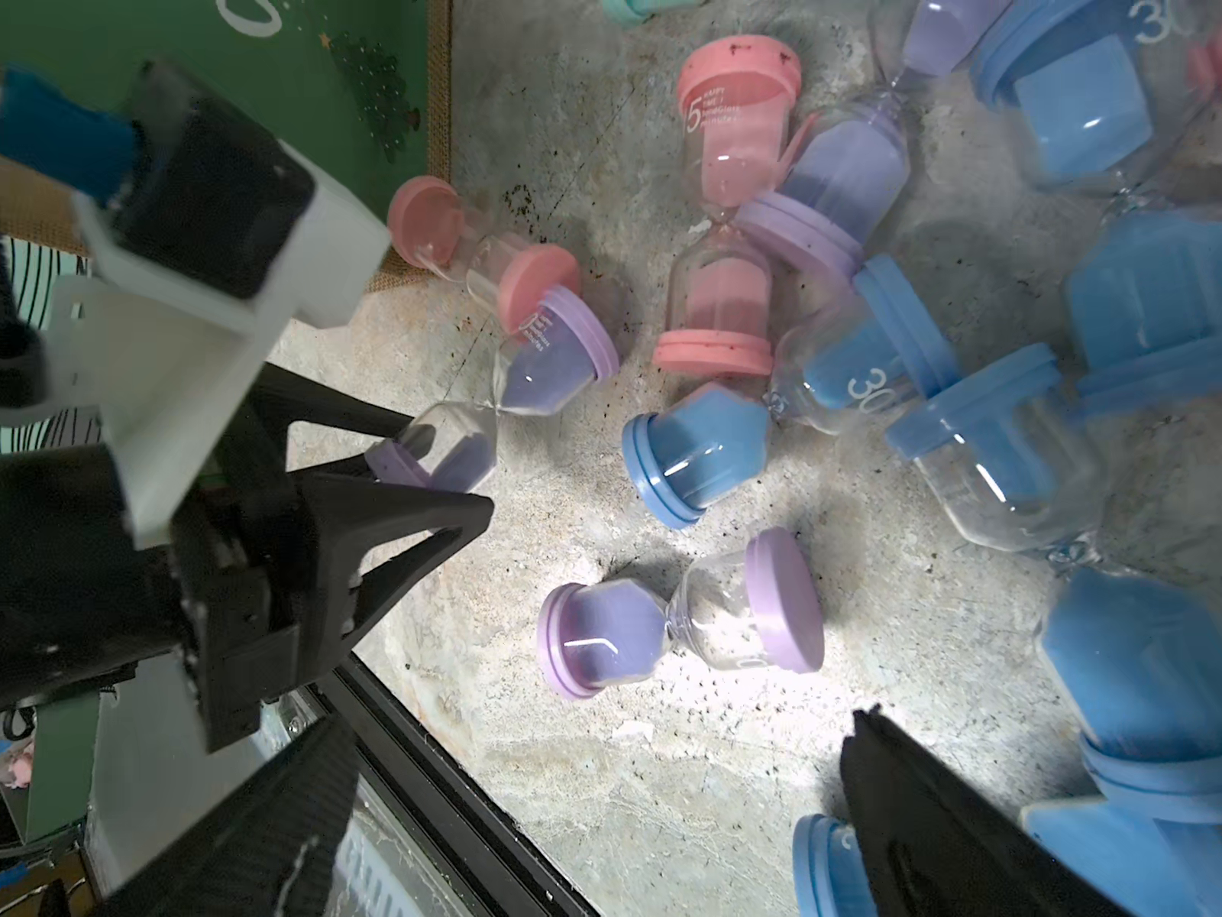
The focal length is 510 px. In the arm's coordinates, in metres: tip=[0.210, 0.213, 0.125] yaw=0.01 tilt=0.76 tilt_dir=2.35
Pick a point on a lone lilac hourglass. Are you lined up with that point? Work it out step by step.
Lone lilac hourglass: at (681, 618)
Where the gripper would land if lowered vertically: (735, 634)
Offset right in the image ≈ -0.020 m
Offset up in the image ≈ 0.001 m
Image right, in the arm's axes = (cos(yaw), sin(yaw)) = (cos(0.01), sin(0.01)) = (1.000, 0.010)
Image up, in the arm's axes = (-sin(yaw), cos(yaw)) = (-0.010, 1.000)
Move = offset right × image right + offset up × image up = -0.020 × (1.000, 0.010) + 0.001 × (-0.010, 1.000) = (-0.020, 0.001) m
New position = tip + move = (0.210, 0.213) + (-0.020, 0.001) = (0.190, 0.214) m
Length of the move = √((-0.020)² + 0.001²) = 0.02002 m
Lined up (within 0.02 m)? 0.02002 ≥ 0.02, so no
